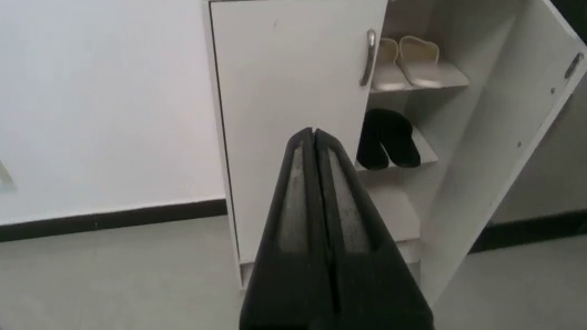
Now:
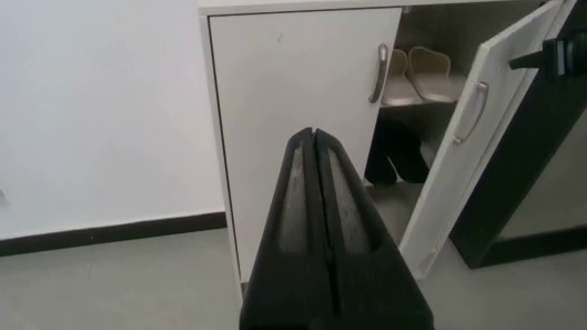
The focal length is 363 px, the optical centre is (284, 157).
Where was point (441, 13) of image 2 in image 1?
[431, 6]
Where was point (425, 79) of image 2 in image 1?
[414, 66]
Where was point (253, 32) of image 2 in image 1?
[251, 17]
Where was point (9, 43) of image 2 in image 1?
[20, 32]
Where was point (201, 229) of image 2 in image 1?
[202, 216]
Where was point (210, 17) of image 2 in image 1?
[211, 2]
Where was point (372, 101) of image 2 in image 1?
[362, 84]
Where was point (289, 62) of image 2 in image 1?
[284, 46]
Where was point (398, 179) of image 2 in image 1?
[390, 164]
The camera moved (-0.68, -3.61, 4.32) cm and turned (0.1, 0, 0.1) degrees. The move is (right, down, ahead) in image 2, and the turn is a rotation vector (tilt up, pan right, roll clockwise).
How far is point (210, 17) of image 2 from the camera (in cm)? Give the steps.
Match in image 1: (211, 2)
Lens distortion: small
With the camera's turn undone = (211, 2) rotated by (-0.1, 0, -0.1) degrees = (211, 3)
Parallax in y = 3 - 17 = -14 px
Pixels from centre = 3 - 157 = -154 px
Depth = (focal length * move down - pixels from centre * move ahead) / parallax = (363 * (-3.61) - (-154) * 4.32) / (-14) = (-1310.43 - (-665.28)) / (-14) = -645.15 / (-14) = 46.1 cm
